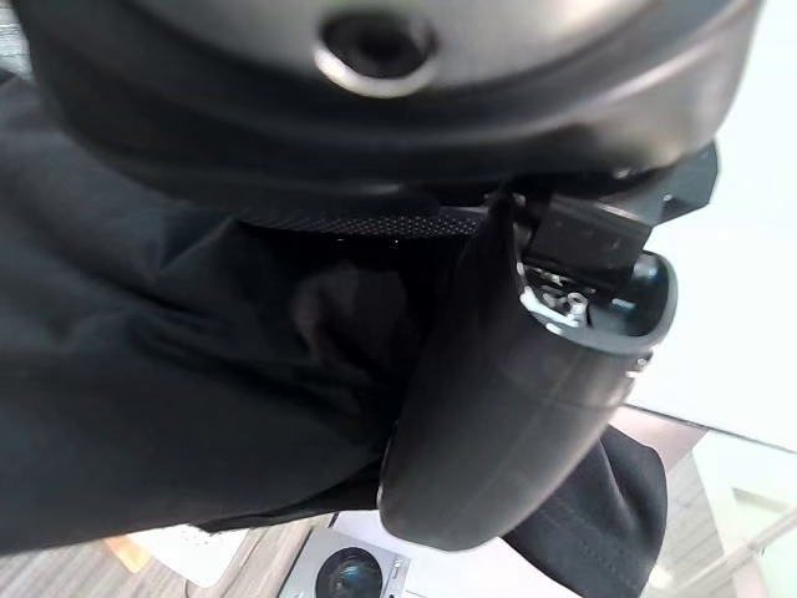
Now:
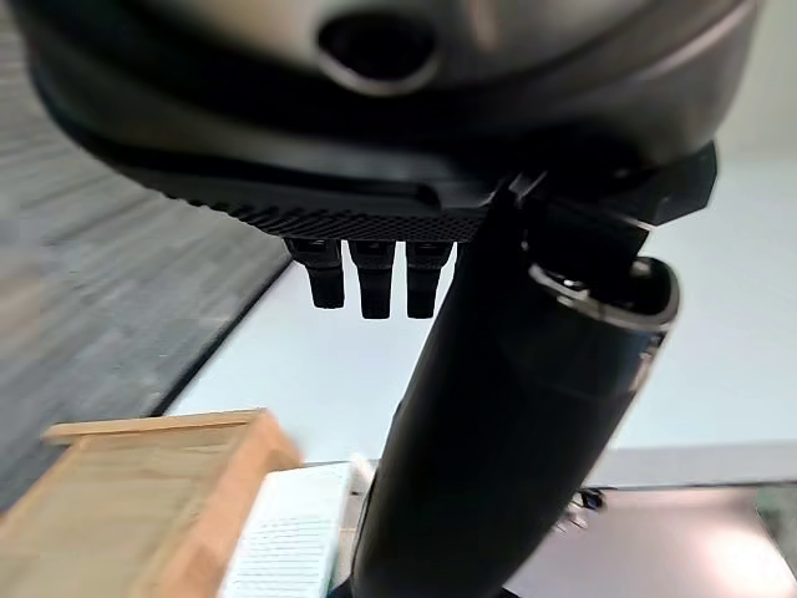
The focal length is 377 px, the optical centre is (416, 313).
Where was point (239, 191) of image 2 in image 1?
on the gripper
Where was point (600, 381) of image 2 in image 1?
on the gripper
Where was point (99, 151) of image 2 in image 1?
on the gripper
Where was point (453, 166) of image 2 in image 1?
on the gripper
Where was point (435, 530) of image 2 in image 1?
moved
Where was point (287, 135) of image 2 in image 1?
on the gripper
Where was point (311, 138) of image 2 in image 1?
on the gripper
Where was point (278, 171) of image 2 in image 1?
on the gripper
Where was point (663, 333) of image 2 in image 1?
on the gripper
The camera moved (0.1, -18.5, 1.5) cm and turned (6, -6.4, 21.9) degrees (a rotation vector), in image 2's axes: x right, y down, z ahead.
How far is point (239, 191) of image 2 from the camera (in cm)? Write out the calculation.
Match in image 1: it moves with the camera, so can't triangulate
Estimated depth ≈ 6.3 cm
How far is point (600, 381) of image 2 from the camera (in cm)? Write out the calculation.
Match in image 1: it moves with the camera, so can't triangulate
Estimated depth ≈ 6.7 cm
